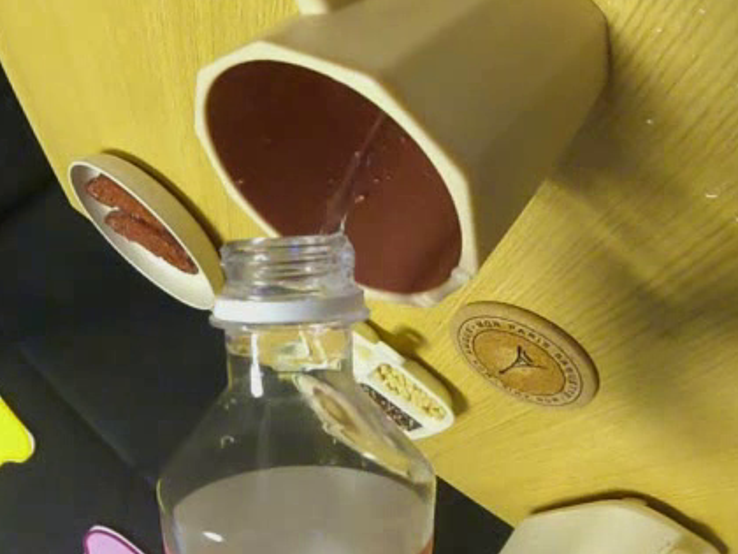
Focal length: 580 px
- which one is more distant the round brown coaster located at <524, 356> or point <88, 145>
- Point <88, 145> sits farther back.
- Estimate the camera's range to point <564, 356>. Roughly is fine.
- Close to 32 centimetres.
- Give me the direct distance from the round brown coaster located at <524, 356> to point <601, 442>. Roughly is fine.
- 10 centimetres
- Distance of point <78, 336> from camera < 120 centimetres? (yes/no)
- Yes.
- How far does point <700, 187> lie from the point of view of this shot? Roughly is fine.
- Looks like 19 centimetres.
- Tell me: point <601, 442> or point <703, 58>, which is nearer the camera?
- Point <703, 58>.
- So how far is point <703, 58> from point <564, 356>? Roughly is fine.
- Best guess: 21 centimetres.
